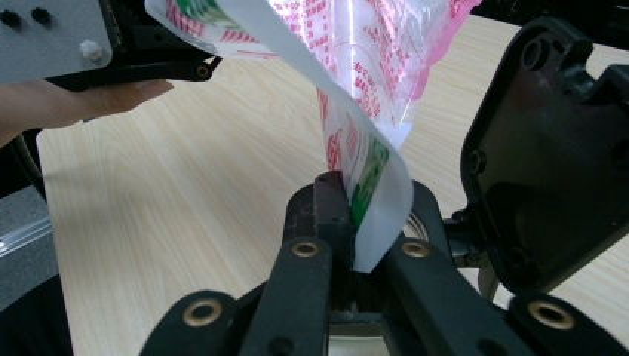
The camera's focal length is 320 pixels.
does the black lid at pixel (548, 140) exceed 180mm in distance from the camera
(yes/no)
No
Is point (230, 85) more distant from the camera than 1000mm? (yes/no)
No
How much distance separates the camera from point (539, 58)? I need it in mm.
101mm from the camera.
How far does the camera sit from point (58, 178)? I need it in mm.
I'd estimate 330mm.
I want to know how far point (126, 67) is from the camera. I need it in mm.
I'd estimate 149mm.
